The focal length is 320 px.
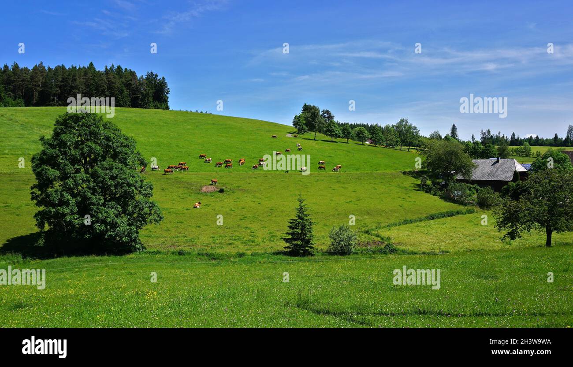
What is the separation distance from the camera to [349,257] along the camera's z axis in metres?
33.1

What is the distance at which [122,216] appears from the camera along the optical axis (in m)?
33.2

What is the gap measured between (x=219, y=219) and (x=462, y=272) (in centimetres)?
3479

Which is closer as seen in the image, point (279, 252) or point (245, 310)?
point (245, 310)

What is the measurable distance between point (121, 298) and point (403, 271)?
16.7 metres

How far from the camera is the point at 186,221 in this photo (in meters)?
45.6

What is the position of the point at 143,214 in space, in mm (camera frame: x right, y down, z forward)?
(-15676, 3381, 34812)

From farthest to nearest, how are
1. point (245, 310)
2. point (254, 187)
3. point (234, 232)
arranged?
point (254, 187) > point (234, 232) > point (245, 310)

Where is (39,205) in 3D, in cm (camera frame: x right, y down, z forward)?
(-2454, 224, 3161)

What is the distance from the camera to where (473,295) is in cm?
1421

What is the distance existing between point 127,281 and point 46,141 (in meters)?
21.8

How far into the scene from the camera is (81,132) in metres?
34.2

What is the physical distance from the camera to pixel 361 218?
53000mm

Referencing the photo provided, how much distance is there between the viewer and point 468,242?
40.8 m

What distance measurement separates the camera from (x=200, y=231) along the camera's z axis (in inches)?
1650

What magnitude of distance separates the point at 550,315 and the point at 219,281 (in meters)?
16.5

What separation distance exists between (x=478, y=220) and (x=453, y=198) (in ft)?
54.5

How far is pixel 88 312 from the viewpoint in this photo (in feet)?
42.1

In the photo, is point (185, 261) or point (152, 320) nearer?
point (152, 320)

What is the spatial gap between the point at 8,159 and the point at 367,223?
71.3 metres

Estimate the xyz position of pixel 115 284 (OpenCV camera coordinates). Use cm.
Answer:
(-1090, 645, 2022)
